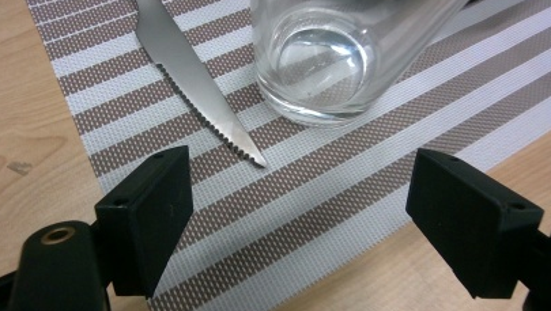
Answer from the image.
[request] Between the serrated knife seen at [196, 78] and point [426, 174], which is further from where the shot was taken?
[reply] the serrated knife seen at [196, 78]
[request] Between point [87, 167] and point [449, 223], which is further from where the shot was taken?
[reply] point [87, 167]
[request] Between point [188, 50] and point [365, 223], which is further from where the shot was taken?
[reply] point [188, 50]
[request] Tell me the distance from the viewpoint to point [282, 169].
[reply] 5.3 inches
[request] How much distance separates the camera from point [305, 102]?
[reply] 5.8 inches
